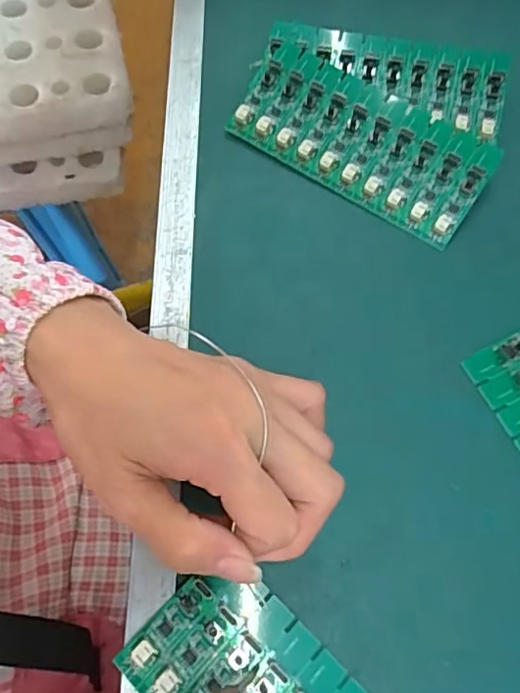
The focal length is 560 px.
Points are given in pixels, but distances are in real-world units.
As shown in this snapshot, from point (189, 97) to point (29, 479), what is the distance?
27.4 centimetres

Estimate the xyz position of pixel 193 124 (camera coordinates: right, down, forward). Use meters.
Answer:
(-0.039, -0.129, 0.321)

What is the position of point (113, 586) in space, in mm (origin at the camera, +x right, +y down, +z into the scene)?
(-101, 164, 381)

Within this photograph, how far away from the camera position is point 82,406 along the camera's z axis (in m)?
0.209

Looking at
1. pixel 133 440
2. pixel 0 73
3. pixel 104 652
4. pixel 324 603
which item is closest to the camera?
pixel 133 440

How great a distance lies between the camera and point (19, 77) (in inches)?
20.19

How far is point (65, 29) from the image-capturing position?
1.728 ft

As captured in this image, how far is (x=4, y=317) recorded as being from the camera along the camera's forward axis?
223 mm

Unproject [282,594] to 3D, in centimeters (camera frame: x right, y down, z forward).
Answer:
(0.8, 10.4, 23.9)

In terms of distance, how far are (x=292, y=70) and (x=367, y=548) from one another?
0.839 ft

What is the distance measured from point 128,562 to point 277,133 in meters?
0.301

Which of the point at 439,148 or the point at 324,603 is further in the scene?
the point at 439,148

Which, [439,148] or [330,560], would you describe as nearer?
[330,560]

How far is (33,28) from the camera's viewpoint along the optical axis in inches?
20.85

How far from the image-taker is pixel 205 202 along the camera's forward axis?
30.8cm

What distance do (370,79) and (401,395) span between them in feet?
0.603

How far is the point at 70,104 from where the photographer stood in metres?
0.504

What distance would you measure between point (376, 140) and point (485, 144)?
0.058 meters

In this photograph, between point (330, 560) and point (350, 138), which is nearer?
point (330, 560)

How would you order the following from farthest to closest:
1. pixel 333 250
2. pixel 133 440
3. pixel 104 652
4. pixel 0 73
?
pixel 0 73 → pixel 104 652 → pixel 333 250 → pixel 133 440

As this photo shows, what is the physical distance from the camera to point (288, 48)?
323 mm

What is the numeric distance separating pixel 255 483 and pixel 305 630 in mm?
81

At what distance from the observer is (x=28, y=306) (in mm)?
225
